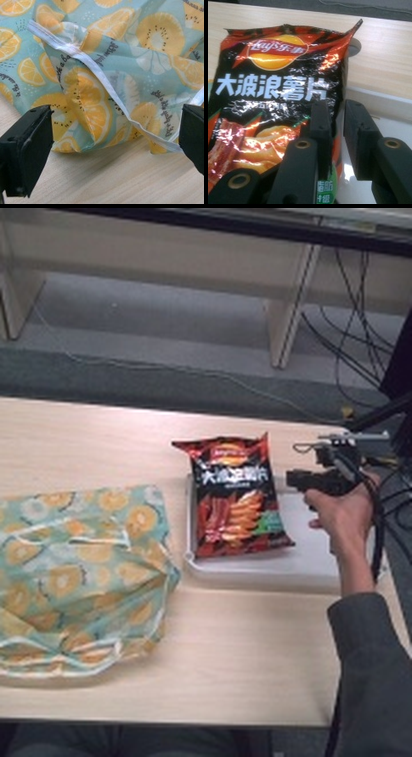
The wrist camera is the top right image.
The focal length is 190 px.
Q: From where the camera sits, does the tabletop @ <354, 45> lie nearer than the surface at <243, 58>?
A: no
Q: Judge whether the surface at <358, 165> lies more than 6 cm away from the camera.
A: yes
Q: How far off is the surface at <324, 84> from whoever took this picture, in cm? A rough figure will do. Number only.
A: 17
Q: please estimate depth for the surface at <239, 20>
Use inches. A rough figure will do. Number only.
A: 16
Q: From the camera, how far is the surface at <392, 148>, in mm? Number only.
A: 65
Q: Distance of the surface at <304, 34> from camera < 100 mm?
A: no
